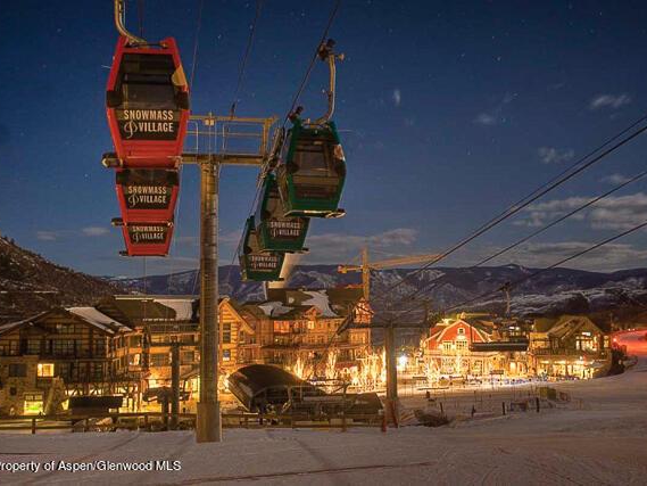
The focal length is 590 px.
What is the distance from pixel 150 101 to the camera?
32.3 ft

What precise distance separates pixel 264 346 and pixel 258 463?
60.9m

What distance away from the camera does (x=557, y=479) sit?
10.2 meters

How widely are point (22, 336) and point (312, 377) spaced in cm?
3545

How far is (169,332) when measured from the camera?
58884 millimetres

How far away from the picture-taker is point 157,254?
14644 mm

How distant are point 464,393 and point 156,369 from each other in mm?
31340

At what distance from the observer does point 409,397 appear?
57.6 metres

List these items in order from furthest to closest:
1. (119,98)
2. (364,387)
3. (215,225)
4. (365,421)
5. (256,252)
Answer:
1. (364,387)
2. (365,421)
3. (256,252)
4. (215,225)
5. (119,98)

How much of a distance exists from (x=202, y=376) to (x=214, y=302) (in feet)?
6.06

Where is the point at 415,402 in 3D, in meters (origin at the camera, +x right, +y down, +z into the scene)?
(8.33, 14.43, 53.42)

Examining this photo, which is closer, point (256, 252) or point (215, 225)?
point (215, 225)

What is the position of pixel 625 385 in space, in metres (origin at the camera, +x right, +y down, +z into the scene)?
(30.72, 14.45, 60.36)

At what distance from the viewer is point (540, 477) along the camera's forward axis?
1043 centimetres

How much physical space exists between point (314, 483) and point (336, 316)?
219ft

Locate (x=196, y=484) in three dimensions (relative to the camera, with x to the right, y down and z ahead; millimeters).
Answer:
(-2194, 4149, 10055)

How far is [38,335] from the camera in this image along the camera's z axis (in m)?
47.0

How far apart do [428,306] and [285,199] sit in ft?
74.9

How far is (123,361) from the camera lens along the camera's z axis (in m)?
54.2

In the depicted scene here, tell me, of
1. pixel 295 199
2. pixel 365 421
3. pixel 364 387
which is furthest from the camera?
pixel 364 387

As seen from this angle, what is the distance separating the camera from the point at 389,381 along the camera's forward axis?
2678cm

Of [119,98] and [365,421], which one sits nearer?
[119,98]
